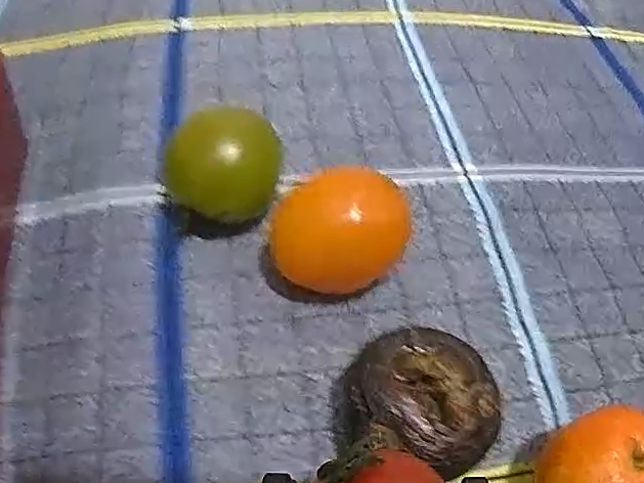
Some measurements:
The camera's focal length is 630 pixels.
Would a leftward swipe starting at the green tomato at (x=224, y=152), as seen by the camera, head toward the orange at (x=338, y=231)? no
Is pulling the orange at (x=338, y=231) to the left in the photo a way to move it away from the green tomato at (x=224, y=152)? no
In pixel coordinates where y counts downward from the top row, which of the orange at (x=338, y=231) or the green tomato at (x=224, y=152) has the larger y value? the orange
